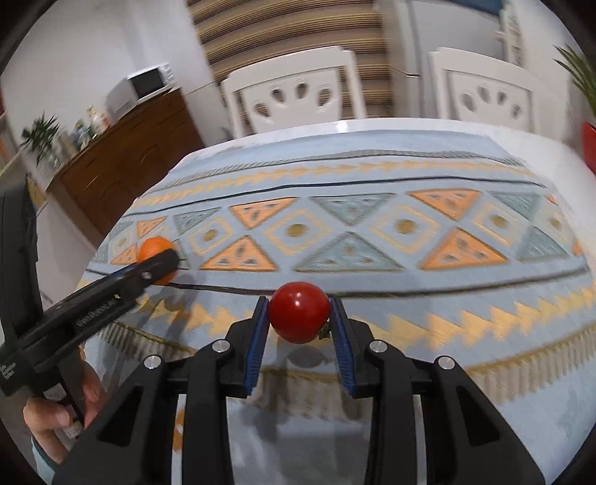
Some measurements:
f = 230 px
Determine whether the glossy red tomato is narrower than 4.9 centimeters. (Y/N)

Y.

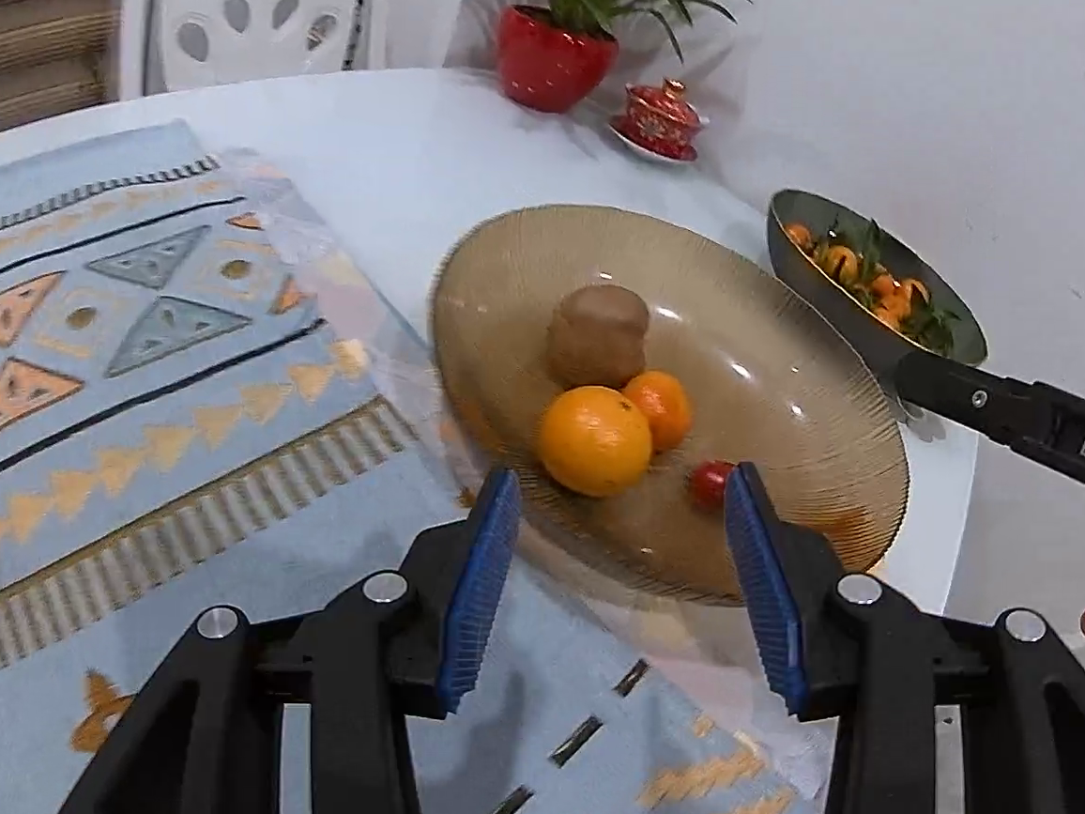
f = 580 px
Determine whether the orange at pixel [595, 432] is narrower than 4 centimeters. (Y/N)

N.

